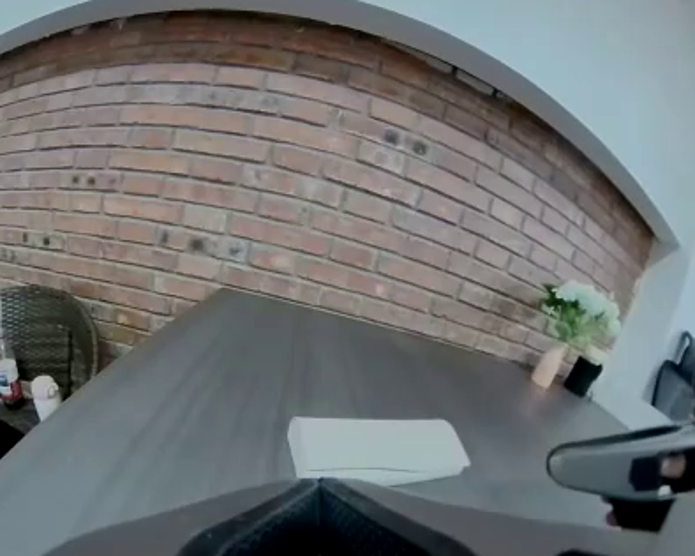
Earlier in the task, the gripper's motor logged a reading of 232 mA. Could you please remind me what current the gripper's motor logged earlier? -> The gripper's motor logged 232 mA.
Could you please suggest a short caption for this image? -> A gripper's view of a tabletop beside a rustic wall.
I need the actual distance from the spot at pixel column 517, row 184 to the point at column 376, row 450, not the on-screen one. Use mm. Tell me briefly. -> About 773 mm, straight-line.
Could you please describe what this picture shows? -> A wide-angle view shows a dark table with a folded white item on it, flowers in a vase toward the right, a woven chair at the left and a brick wall behind, with parts of a gripper at the bottom edge.
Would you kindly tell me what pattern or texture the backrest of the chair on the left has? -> It has a woven, wicker-like texture.
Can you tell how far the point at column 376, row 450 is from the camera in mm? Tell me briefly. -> About 185 mm from the camera.
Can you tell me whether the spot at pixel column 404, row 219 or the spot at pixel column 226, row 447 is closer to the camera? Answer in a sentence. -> The closer one is the spot at pixel column 226, row 447.
